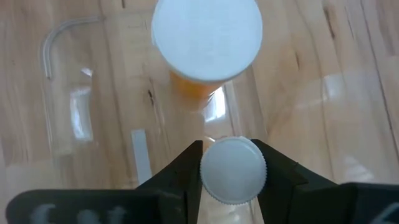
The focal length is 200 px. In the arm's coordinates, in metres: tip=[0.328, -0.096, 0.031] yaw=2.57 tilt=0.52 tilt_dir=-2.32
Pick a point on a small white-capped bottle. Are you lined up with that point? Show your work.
Small white-capped bottle: pixel (232, 169)
Spot straight below the gripper: (220, 147)
Error right in the image ≈ 0.000 m
Error up in the image ≈ -0.009 m
Image right, in the arm's axes = (cos(yaw), sin(yaw)) = (cos(2.57), sin(2.57)) = (-0.841, 0.541)
Image up, in the arm's axes = (-sin(yaw), cos(yaw)) = (-0.541, -0.841)
Move = error right · image right + error up · image up = 0.000 · (-0.841, 0.541) + (-0.009) · (-0.541, -0.841) = (0.005, 0.008) m
Target = tip + move = (0.328, -0.096) + (0.005, 0.008) = (0.333, -0.088) m
Length of the move = √(0.005² + 0.008²) = 0.009 m
Lined up (within 0.02 m)? 0.009 < 0.02, so yes
